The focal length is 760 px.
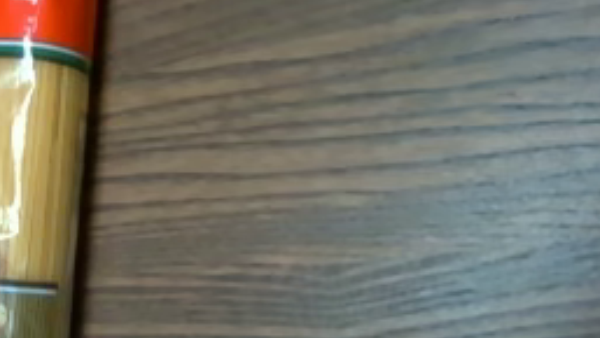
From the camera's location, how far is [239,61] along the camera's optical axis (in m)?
0.252

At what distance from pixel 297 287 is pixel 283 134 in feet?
0.161

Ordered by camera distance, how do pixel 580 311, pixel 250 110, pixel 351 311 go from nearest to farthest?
1. pixel 580 311
2. pixel 351 311
3. pixel 250 110

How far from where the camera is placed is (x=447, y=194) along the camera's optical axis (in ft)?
0.737

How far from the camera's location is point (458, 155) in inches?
8.87

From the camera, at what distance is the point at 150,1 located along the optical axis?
26.7 cm

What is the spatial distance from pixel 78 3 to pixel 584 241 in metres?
0.175

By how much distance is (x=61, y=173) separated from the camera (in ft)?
0.812

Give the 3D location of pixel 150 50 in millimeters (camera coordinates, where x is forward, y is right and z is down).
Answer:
(264, -52, -41)

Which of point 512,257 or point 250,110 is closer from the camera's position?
point 512,257

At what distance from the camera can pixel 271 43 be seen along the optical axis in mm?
250

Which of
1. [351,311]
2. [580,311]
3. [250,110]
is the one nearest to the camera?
[580,311]

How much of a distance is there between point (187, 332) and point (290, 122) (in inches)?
2.99

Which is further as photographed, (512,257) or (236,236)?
(236,236)

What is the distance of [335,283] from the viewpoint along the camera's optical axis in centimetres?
23.1

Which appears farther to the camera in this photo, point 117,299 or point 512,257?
point 117,299

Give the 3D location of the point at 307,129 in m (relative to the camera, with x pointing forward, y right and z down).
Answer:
(0.242, 0.002, -0.012)

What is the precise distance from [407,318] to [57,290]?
0.372 ft

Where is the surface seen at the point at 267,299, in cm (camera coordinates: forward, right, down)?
(23.7, -1.1, 4.1)

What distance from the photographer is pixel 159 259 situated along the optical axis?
0.252m

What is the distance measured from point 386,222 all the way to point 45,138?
4.44 inches

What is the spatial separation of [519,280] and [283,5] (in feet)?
0.372

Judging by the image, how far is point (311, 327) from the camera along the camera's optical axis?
231 millimetres
